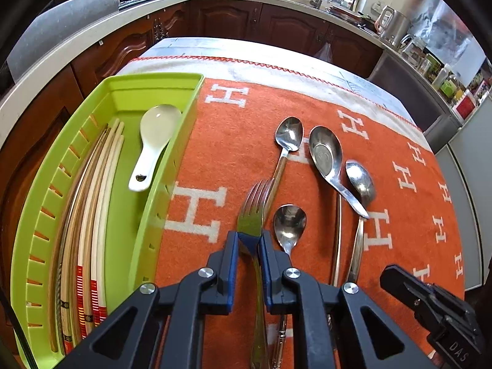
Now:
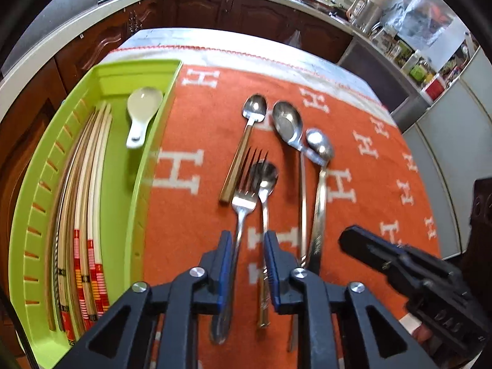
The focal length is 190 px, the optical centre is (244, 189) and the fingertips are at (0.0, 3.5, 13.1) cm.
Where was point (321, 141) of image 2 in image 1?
[360, 178]
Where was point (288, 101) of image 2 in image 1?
[326, 126]
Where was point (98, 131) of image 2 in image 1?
[107, 154]
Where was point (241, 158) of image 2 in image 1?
[271, 199]
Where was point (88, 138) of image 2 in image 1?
[96, 162]
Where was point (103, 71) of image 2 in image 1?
[116, 84]
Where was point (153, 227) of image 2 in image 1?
[162, 278]
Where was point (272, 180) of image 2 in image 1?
[298, 229]
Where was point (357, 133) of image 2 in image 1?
[396, 162]
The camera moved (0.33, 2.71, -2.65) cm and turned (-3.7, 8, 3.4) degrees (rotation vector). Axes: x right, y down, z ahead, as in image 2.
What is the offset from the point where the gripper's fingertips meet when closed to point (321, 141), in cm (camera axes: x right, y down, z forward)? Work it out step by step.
In image 1: (360, 178)
Lens distortion: too large to triangulate
Depth by eye ~ 20.8 cm
Right of the camera ~ 9.1 cm
Down from the camera ~ -5.7 cm
Offset = (right, down, depth) - fingertips = (9.1, -5.7, 20.8) - (0.0, 3.5, 13.1) = (9.1, -9.2, 7.7) cm
Is that point where the fingertips would close? no
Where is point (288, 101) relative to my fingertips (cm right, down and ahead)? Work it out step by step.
In image 1: (326, 126)
Lens distortion: too large to triangulate
Depth by eye ~ 24.1 cm
Right of the camera ~ 6.2 cm
Down from the camera ~ -12.4 cm
Offset = (right, down, depth) - fingertips = (6.2, -12.4, 24.1) - (0.0, 3.5, 13.1) = (6.2, -15.9, 11.0) cm
Is that point where the fingertips would close? no
